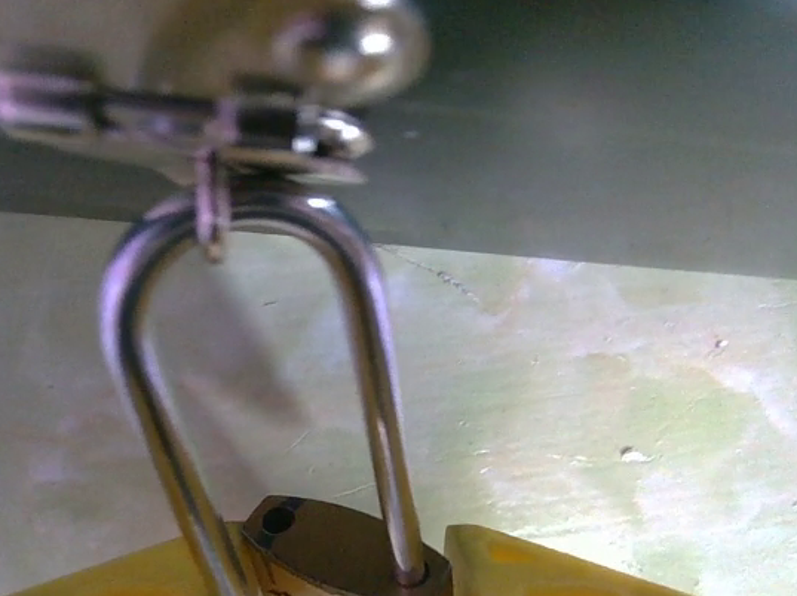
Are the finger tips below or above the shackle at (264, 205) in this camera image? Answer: Below
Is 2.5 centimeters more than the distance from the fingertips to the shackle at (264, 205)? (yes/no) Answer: No
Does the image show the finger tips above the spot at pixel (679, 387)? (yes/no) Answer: No
